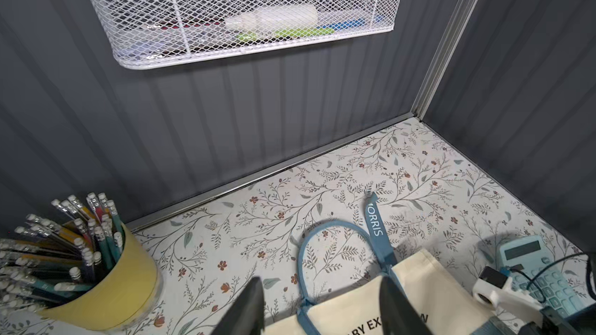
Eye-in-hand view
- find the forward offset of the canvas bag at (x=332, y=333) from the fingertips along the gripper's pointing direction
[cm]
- I'd say 17.0cm.
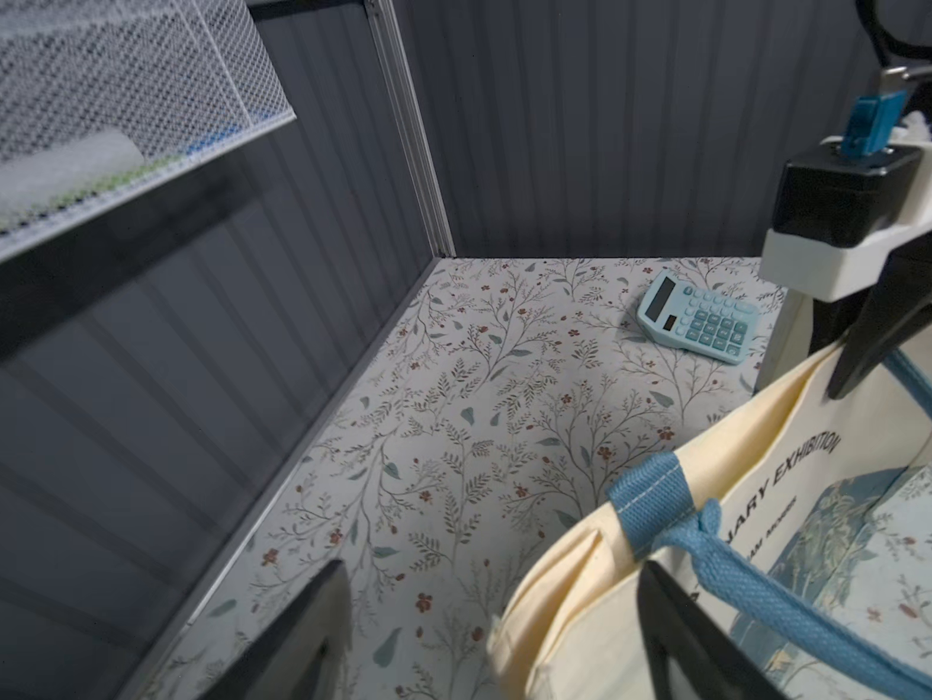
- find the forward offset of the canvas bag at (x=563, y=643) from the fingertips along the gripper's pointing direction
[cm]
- I'd say 1.4cm.
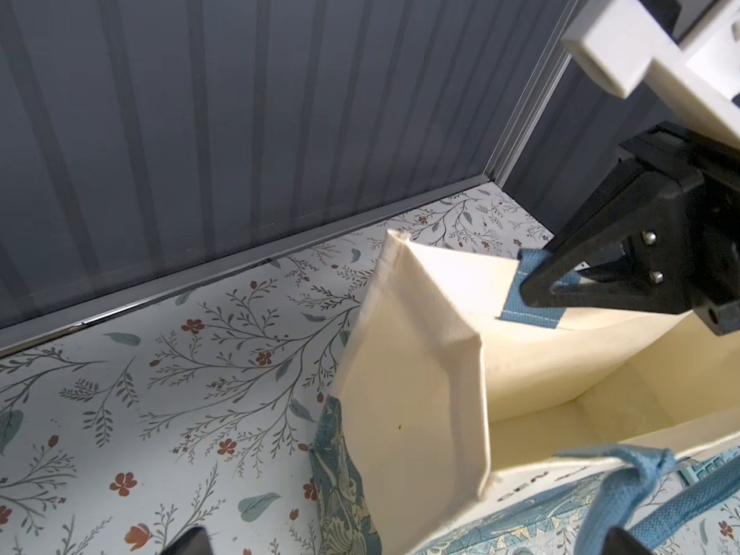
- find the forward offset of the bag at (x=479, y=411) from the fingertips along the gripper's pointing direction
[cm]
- I'd say 4.5cm.
